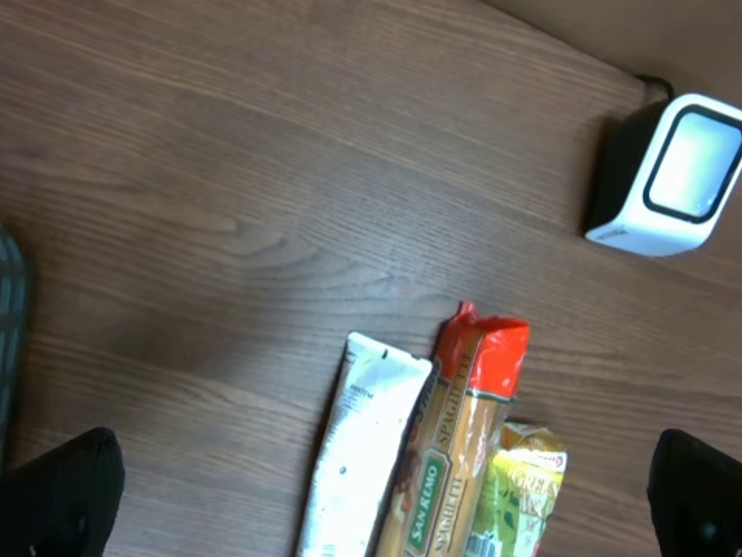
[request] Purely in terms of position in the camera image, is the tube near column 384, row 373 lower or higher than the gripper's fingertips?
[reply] Higher
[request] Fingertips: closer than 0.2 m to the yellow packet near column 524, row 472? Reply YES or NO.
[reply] NO
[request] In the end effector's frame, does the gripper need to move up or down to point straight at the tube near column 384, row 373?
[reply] Down
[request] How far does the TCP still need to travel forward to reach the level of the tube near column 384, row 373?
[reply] Roughly 23.9 cm
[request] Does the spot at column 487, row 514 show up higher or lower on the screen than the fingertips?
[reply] Lower
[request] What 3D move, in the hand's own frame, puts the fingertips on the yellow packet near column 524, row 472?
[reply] Right by 12.1 cm, then down by 25.2 cm, then forward by 23.1 cm
